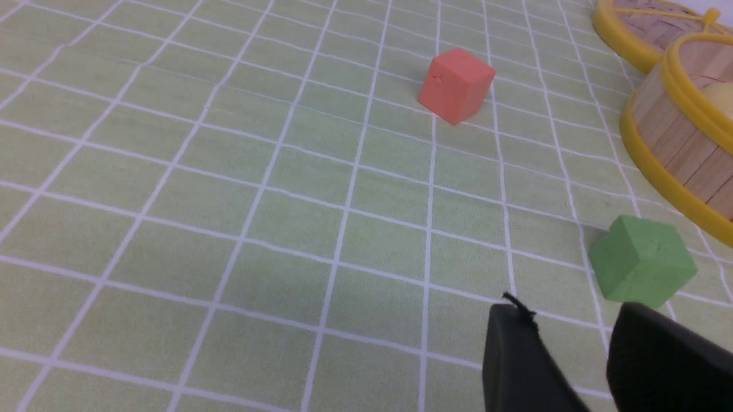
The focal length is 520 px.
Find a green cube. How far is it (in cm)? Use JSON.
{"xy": [641, 265], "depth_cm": 26.6}
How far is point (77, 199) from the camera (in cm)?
24.7
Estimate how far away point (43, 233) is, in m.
0.23
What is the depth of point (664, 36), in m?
0.54
